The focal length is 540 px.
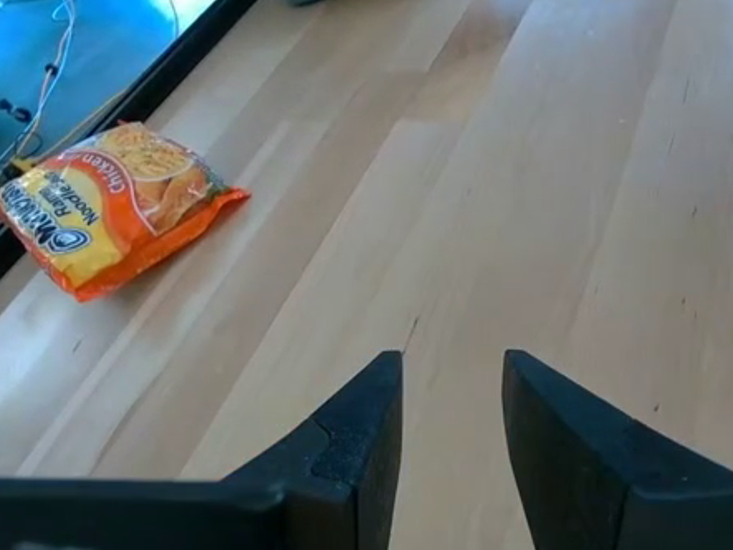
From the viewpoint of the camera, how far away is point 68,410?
0.290 meters

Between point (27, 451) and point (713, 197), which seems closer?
point (713, 197)

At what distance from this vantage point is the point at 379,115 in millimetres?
348

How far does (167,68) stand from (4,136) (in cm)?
286.5

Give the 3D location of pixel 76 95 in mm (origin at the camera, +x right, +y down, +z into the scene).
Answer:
(-1446, -900, 2763)

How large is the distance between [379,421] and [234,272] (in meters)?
0.247

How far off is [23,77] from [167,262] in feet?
11.471

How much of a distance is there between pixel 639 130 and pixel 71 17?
4138 millimetres

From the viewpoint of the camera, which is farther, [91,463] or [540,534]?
[91,463]

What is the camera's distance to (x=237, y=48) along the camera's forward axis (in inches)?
19.01

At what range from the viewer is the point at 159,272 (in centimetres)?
33.1

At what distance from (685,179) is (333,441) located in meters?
0.234

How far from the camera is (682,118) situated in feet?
0.842

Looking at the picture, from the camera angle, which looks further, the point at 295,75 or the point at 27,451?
the point at 295,75

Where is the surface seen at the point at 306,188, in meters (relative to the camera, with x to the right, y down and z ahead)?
(-0.036, -0.053, 0.330)

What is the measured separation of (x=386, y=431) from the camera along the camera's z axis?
0.077m

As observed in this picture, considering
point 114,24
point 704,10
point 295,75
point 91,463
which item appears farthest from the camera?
point 114,24

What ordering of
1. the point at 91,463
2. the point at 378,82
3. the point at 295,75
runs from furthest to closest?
the point at 295,75
the point at 378,82
the point at 91,463

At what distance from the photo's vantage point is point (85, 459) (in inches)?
10.45

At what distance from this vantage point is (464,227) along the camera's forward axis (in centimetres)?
26.6

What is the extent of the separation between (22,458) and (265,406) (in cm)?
13.7

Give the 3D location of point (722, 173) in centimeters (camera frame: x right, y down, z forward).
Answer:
(16.0, -4.6, 23.0)

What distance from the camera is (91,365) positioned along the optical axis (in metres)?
0.303
